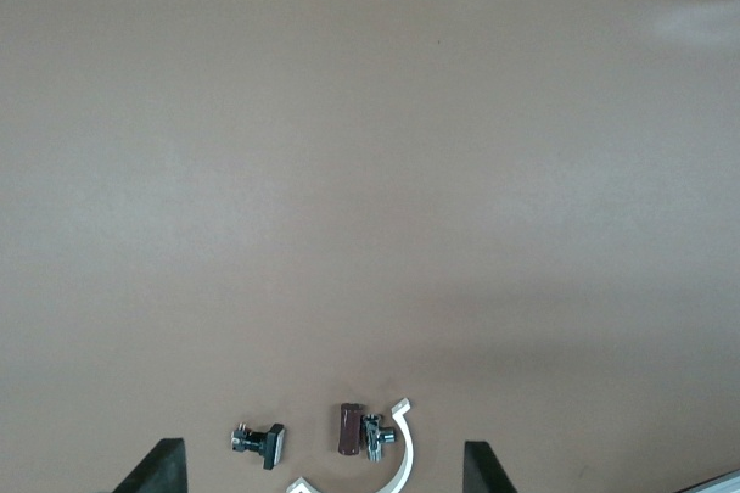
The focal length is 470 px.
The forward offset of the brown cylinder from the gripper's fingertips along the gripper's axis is forty-two centimetres.
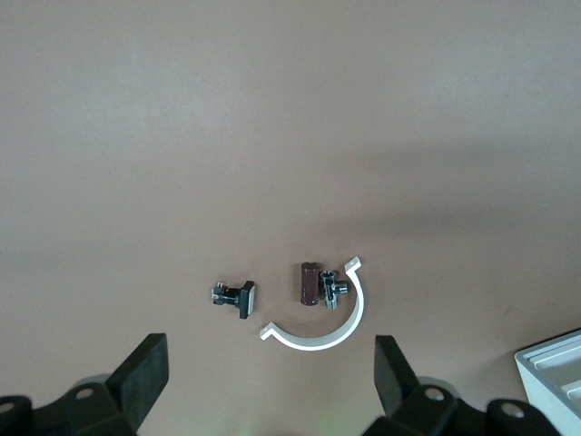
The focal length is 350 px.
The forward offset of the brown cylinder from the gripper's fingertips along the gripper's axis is thirty-six centimetres.
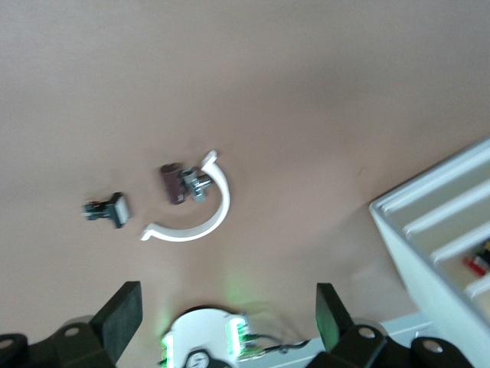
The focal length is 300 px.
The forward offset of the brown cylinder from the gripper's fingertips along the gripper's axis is thirty centimetres.
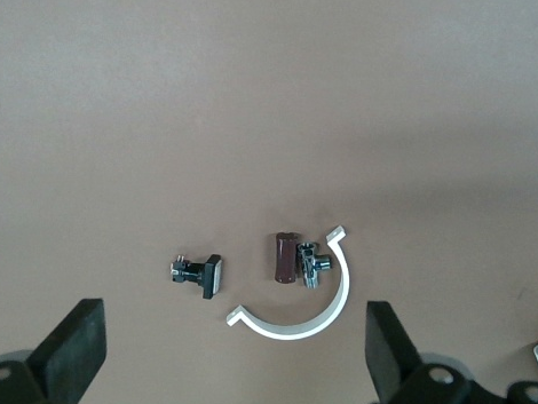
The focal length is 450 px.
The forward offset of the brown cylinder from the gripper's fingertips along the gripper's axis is forty centimetres.
